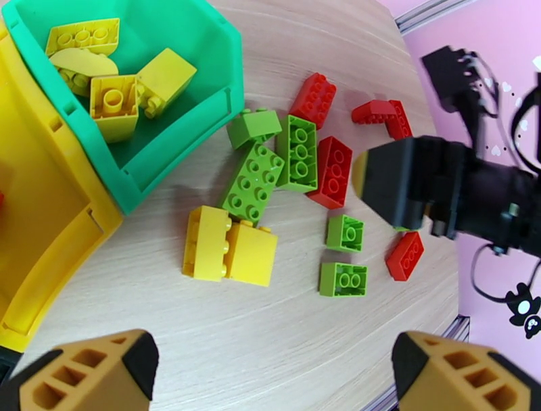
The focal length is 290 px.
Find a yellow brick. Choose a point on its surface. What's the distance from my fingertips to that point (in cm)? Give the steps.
Where the fingertips would meet: pixel (279, 350), depth ≈ 9.0 cm
Yellow brick: pixel (209, 223), depth ≈ 18.4 cm
Ahead = object depth - fingertip depth = 18.4 - 9.0 = 9.4 cm
Right of the fingertips ≈ -4.4 cm
Down from the fingertips ≈ -4.0 cm
Total distance = √(ahead² + right² + down²) = √(9.4² + (-4.4)² + (-4.0)²) = 11.1 cm
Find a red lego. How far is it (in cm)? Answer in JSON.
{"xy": [314, 99], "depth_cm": 26.4}
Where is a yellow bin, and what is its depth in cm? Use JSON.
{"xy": [59, 213], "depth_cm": 15.1}
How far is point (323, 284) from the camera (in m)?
0.259
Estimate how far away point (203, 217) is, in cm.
18.2
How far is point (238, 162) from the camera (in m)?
0.234
